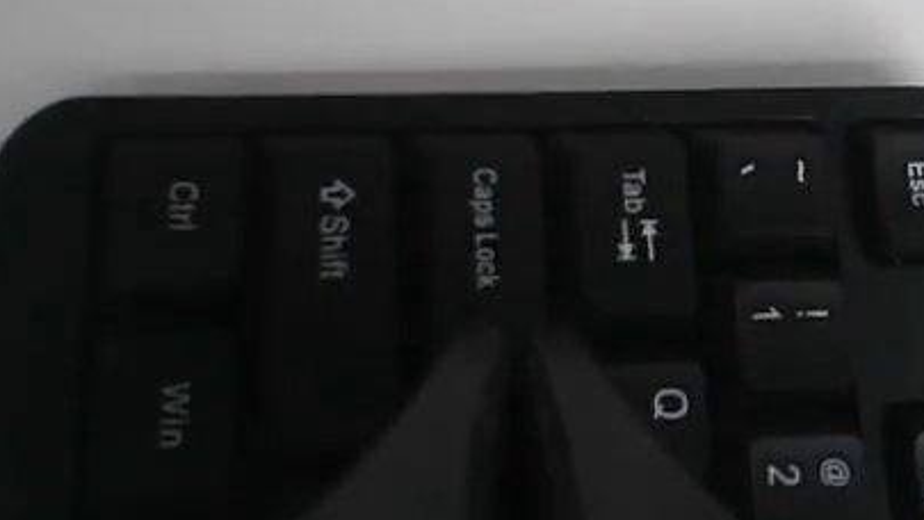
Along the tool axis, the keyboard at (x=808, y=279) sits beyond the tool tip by 0.027 metres.
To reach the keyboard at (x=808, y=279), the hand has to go right.
